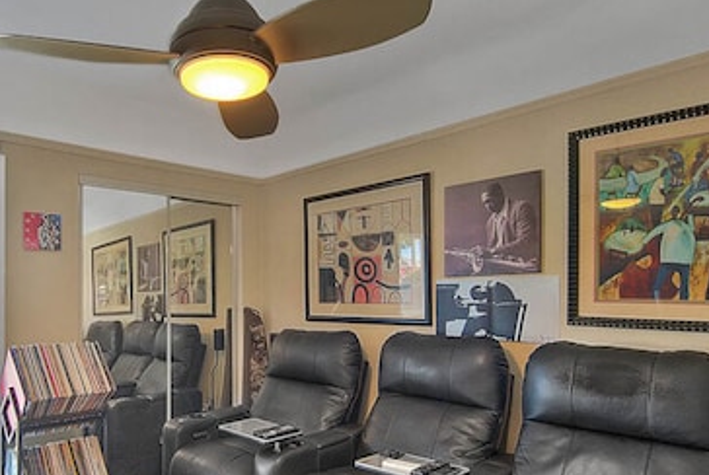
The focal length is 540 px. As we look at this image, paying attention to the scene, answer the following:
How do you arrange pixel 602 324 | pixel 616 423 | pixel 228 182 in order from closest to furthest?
1. pixel 616 423
2. pixel 602 324
3. pixel 228 182

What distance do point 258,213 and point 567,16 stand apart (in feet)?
8.01

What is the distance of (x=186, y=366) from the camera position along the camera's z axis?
358 centimetres

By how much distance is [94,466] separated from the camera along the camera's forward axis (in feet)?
8.37

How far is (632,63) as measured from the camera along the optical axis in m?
2.63

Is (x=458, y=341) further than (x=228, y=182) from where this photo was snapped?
No

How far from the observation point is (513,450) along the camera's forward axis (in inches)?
111

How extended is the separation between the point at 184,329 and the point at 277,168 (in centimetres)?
139

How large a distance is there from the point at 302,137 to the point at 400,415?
6.39ft

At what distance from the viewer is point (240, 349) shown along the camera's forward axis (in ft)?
13.0

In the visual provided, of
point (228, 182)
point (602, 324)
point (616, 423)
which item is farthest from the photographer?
point (228, 182)

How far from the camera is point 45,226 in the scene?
113 inches

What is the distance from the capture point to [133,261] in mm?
3398

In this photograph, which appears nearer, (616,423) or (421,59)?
(616,423)

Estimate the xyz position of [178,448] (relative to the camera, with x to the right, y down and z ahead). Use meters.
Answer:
(-1.01, 1.21, 2.88)

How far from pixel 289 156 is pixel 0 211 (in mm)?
1962

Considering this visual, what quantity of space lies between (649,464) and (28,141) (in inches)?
129

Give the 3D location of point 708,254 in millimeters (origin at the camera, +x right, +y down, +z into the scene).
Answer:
(1359, 84, 2465)

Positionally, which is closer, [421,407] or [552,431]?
[552,431]

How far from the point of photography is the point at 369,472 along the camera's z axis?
250 centimetres

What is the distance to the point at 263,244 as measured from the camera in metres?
4.23

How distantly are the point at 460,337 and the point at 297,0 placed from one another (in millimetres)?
1788

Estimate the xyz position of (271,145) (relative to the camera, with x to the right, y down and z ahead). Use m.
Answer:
(-0.63, -0.66, 3.97)
